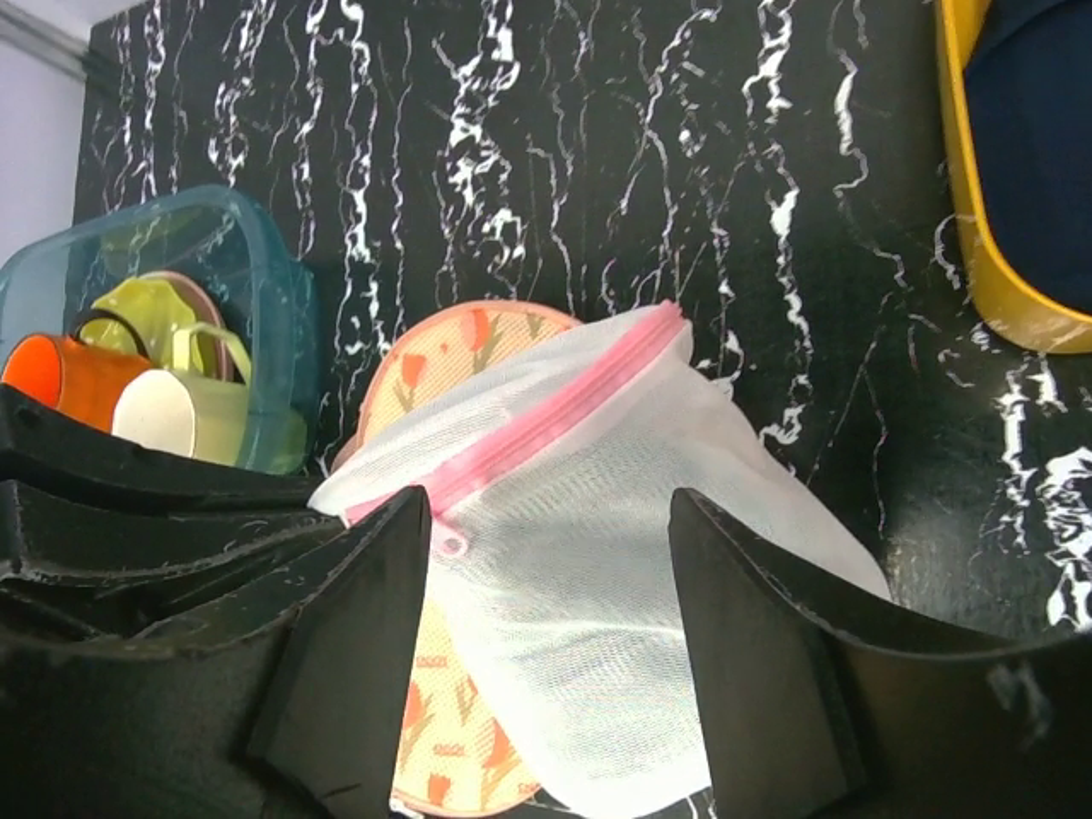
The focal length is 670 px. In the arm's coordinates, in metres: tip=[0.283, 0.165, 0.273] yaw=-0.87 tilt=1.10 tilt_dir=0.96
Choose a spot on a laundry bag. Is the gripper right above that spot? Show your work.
Laundry bag: pixel (551, 459)
Where the gripper would land: (645, 511)
Error right in the image ≈ -0.019 m
Error up in the image ≈ 0.015 m
Image right, in the arm's axes = (cos(yaw), sin(yaw)) = (cos(-0.87), sin(-0.87)) = (0.645, -0.764)
Image up, in the arm's axes = (-sin(yaw), cos(yaw)) = (0.764, 0.645)
Move = error right * image right + error up * image up = -0.019 * (0.645, -0.764) + 0.015 * (0.764, 0.645) = (-0.001, 0.024) m
Goal = tip + move = (0.283, 0.165) + (-0.001, 0.024) = (0.282, 0.189) m
Distance to move = sqrt((-0.001)^2 + 0.024^2) = 0.024 m
Lined up (within 0.02 m)? 0.024 >= 0.02, so no
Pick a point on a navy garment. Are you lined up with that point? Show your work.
Navy garment: pixel (1029, 69)
Where the gripper would land: (645, 511)
Error right in the image ≈ 0.140 m
Error up in the image ≈ 0.199 m
Image right, in the arm's axes = (cos(yaw), sin(yaw)) = (cos(-0.87), sin(-0.87)) = (0.645, -0.764)
Image up, in the arm's axes = (-sin(yaw), cos(yaw)) = (0.764, 0.645)
Move = error right * image right + error up * image up = 0.140 * (0.645, -0.764) + 0.199 * (0.764, 0.645) = (0.242, 0.021) m
Goal = tip + move = (0.283, 0.165) + (0.242, 0.021) = (0.525, 0.186) m
Distance to move = sqrt(0.242^2 + 0.021^2) = 0.243 m
Lined up (within 0.02 m)? 0.243 >= 0.02, so no
